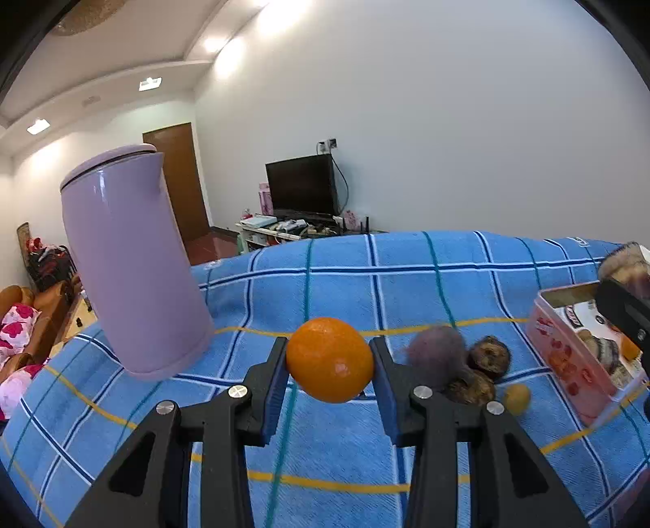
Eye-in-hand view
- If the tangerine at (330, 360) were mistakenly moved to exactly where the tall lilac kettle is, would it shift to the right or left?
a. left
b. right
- a
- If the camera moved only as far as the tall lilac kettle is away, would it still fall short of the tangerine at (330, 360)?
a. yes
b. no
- b
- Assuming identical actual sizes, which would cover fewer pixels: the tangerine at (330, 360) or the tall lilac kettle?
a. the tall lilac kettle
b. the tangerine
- a
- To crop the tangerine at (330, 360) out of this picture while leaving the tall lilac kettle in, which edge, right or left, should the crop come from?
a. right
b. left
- a
